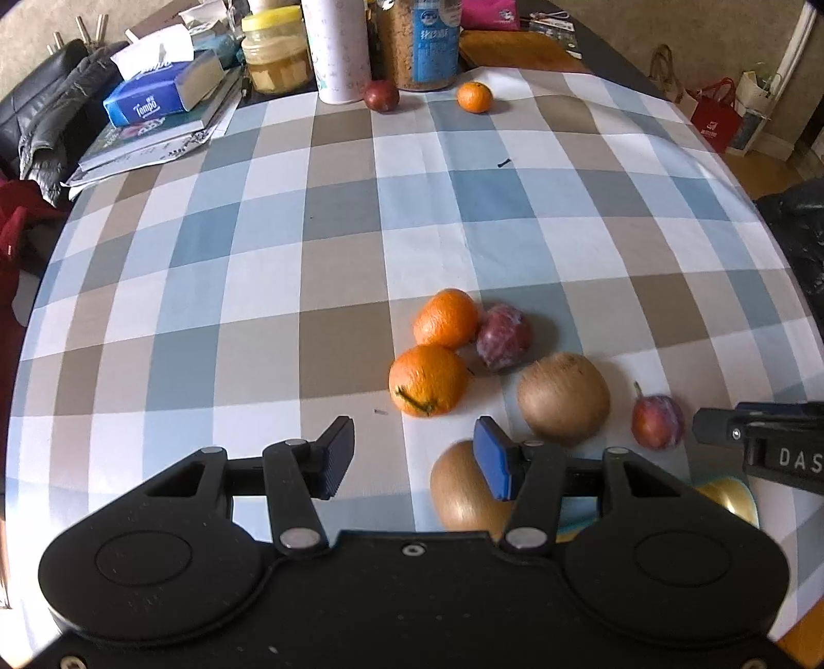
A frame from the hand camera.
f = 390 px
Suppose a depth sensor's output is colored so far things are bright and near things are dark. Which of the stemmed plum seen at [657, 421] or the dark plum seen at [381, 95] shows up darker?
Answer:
the stemmed plum
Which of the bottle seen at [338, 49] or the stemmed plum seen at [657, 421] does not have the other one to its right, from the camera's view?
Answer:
the stemmed plum
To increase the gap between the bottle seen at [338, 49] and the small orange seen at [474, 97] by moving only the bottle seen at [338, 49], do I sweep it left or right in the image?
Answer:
left
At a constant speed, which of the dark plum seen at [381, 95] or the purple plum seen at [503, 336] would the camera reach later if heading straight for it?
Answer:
the dark plum
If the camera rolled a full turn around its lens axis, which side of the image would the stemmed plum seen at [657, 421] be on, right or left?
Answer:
right
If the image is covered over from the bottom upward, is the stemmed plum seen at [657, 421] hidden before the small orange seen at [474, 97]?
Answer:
yes
